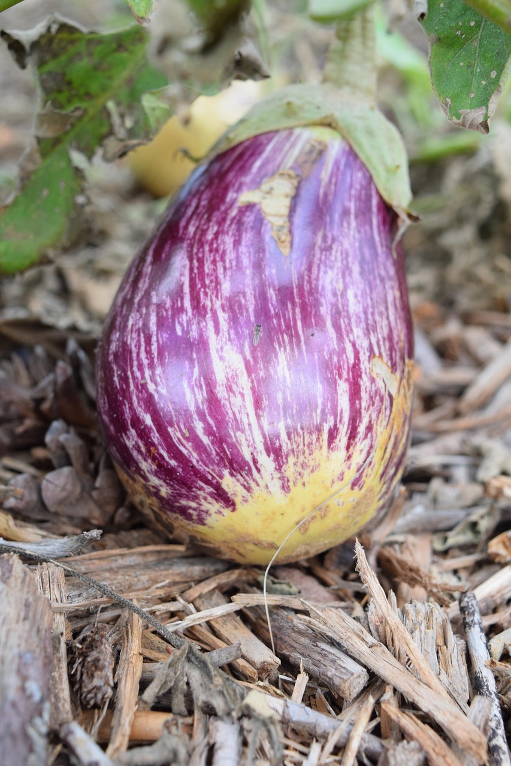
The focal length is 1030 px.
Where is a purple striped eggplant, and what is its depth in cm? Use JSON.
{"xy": [263, 354], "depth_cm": 30.5}
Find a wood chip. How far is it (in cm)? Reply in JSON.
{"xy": [396, 625], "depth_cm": 29.7}
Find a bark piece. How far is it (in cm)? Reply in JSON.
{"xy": [58, 637], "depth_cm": 28.1}
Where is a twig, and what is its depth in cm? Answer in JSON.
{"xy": [399, 677], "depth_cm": 28.4}
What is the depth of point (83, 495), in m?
0.349
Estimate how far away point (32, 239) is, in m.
0.401
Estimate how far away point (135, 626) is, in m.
0.295
